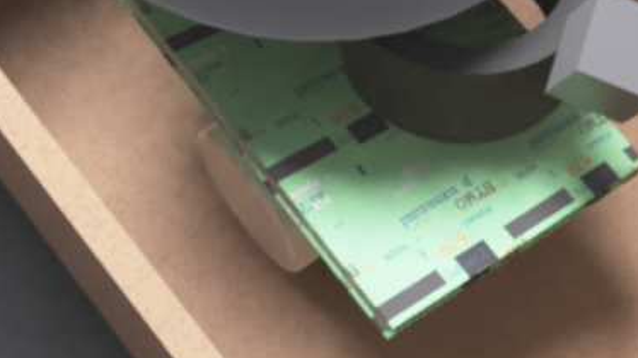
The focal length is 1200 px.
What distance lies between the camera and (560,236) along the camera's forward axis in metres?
0.572

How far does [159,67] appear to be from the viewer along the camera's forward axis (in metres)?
0.617

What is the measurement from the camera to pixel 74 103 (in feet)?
2.000

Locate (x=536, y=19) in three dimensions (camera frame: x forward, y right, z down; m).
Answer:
(0.625, 0.114, -0.084)

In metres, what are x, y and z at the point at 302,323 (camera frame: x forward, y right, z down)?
(0.557, -0.008, 0.067)

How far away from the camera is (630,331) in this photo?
1.804ft

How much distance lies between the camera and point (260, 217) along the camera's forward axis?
52.6 cm

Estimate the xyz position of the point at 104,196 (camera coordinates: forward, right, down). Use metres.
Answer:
(0.587, -0.101, 0.009)

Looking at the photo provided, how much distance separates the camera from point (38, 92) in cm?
61.3

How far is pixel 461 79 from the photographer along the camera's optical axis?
43.5 cm

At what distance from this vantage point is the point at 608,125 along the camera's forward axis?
501 mm

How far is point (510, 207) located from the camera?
472 mm
